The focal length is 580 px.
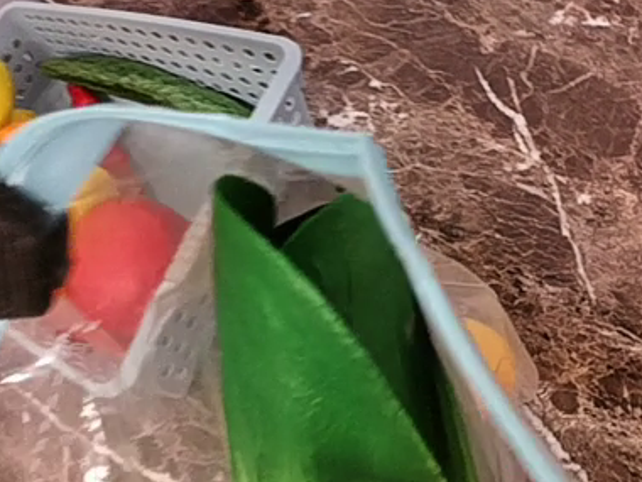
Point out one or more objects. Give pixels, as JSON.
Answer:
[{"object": "green cabbage", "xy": [321, 418]}]

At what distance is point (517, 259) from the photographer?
31.2cm

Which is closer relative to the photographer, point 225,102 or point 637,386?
point 637,386

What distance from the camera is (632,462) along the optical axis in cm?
25.6

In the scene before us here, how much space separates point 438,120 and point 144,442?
0.887ft

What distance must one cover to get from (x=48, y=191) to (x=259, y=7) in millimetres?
402

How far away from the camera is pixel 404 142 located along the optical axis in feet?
1.169

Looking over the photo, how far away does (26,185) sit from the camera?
2.87 inches

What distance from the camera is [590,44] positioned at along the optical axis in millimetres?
350

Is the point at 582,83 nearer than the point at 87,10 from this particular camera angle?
Yes

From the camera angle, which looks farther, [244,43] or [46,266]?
[244,43]

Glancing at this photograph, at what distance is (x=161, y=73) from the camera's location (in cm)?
38.7

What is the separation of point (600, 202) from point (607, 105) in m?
0.069

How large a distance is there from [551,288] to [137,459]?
0.263 meters

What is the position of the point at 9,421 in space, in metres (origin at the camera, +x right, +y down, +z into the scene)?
(-0.222, 0.126, 0.357)

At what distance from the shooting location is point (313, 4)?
1.384 ft

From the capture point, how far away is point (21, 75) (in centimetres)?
43.4

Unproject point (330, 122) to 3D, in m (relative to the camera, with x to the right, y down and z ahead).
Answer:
(0.006, -0.078, 0.376)
